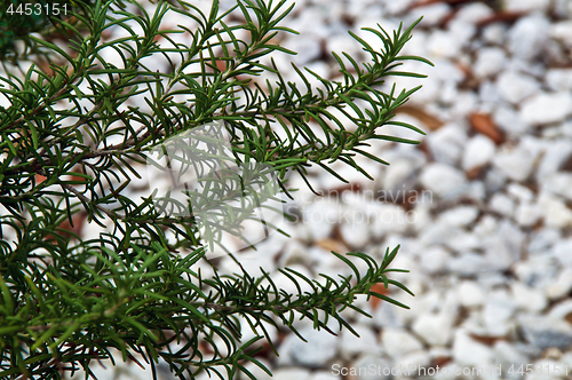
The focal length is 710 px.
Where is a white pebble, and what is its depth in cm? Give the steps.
Location: (443, 179)
Endpoints: (421, 173), (463, 184)
Span in pixels = sqrt((463 - 421)^2 + (184 - 173)^2) = 43 px
True span ≈ 3.0 cm
Distance from the camera = focal length * true span / span in pixels = 710 * 3.0 / 43 = 49.5 cm
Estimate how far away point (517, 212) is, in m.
0.474
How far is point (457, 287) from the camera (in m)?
0.449
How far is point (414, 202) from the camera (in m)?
0.485
